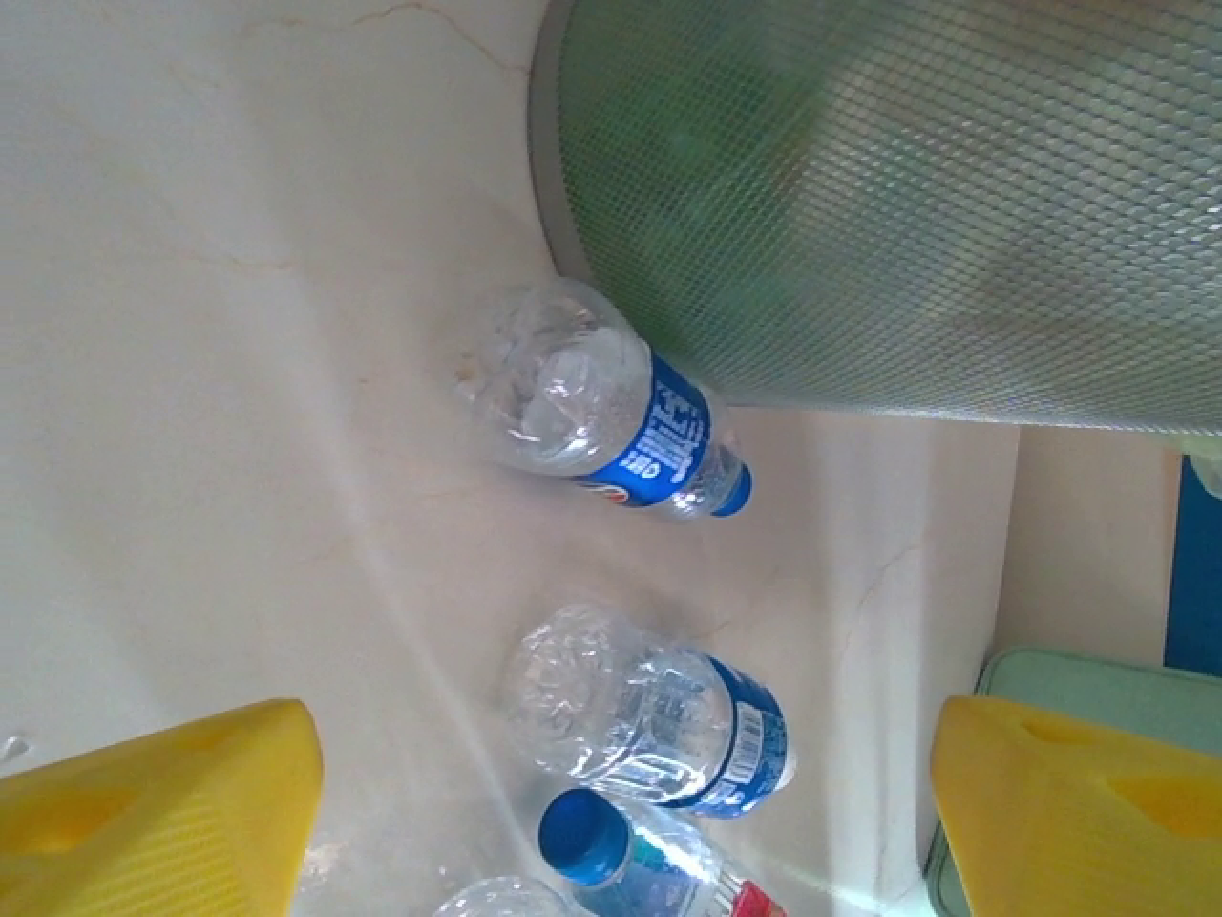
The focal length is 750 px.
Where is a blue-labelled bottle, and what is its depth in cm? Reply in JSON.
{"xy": [575, 400], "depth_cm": 22.6}
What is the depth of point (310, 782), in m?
0.093
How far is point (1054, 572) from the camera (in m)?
0.751
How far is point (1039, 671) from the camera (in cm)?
65.6
